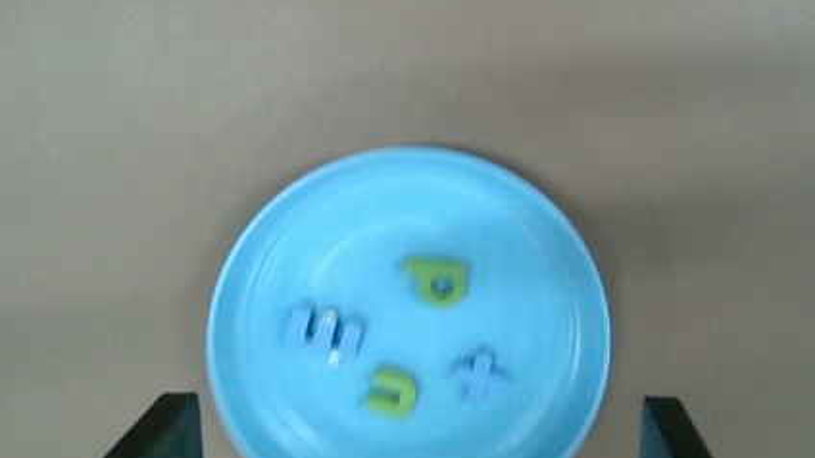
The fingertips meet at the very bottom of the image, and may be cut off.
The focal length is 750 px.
The forward distance from the fingertips along the approach axis to the blue plate at pixel [279, 426] is 21.9 centimetres.
Compared with the jaws, the blue plate at pixel [279, 426] is off to the left.
